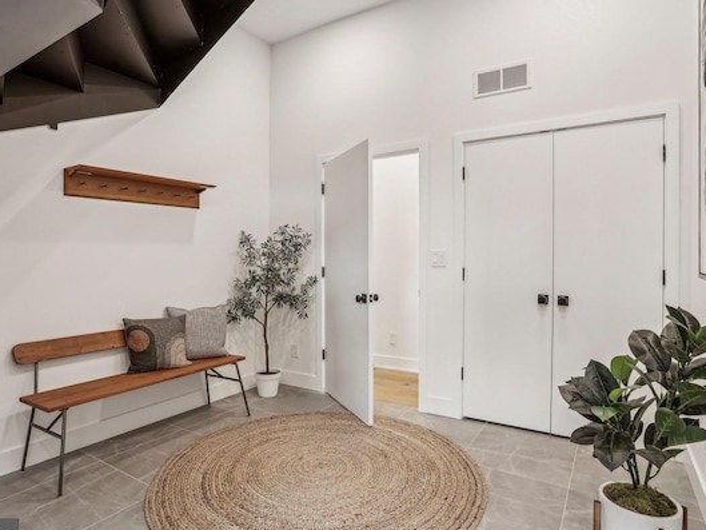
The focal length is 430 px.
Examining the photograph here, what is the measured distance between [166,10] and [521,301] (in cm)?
281

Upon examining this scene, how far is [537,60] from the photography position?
3.03 metres

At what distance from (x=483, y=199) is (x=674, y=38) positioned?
144cm

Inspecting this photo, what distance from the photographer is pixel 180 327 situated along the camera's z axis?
3165mm

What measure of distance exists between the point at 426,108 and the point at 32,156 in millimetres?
2717

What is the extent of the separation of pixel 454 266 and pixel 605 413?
6.20 ft

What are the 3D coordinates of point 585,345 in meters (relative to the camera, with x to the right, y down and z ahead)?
(1.54, 0.53, 2.88)

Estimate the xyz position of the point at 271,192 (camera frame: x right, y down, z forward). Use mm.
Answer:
(-815, -721, 4343)

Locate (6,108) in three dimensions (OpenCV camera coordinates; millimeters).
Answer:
(-1905, -857, 2385)

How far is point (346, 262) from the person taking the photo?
3.56 meters

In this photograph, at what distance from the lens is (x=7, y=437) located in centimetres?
252

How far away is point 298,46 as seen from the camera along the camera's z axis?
4.19 metres

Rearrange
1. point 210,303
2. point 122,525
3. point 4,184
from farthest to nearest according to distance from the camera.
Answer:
point 210,303 > point 4,184 > point 122,525

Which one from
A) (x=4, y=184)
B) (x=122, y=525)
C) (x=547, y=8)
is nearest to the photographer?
(x=122, y=525)

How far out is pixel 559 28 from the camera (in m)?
2.95

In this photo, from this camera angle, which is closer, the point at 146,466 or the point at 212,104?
the point at 146,466

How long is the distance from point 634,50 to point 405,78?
160 centimetres

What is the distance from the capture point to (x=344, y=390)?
3607 mm

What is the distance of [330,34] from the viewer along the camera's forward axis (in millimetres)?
3990

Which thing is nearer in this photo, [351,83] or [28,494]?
[28,494]

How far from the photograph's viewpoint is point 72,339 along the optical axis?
110 inches

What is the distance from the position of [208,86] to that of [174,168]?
84cm

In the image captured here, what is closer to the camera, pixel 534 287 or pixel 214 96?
pixel 534 287
